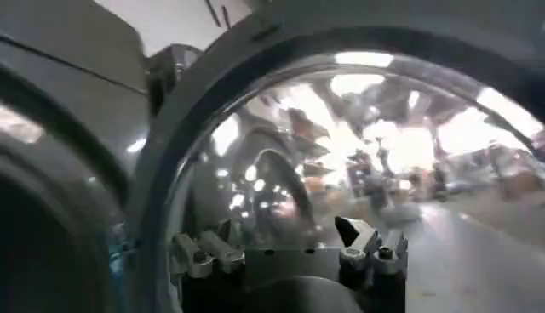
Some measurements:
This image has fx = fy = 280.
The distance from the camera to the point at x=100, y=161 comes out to 14.7 inches.
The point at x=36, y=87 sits 12.6 inches from the camera.
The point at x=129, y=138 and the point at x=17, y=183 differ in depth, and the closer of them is the point at x=17, y=183.
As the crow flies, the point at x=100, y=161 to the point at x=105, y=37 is 8.0 inches.
